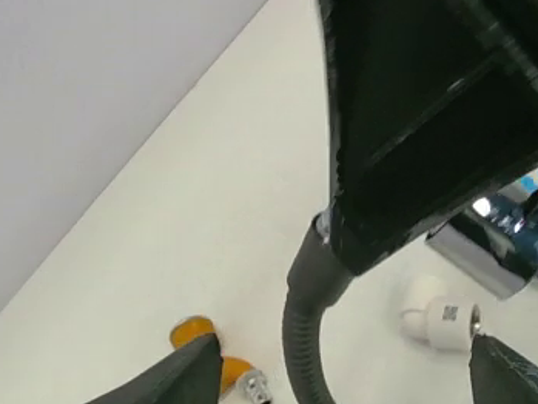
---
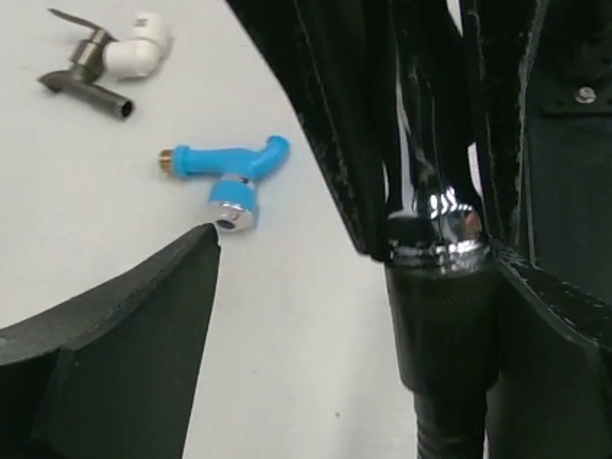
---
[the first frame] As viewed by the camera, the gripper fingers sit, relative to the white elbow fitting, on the left.
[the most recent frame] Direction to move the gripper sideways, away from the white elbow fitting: right.
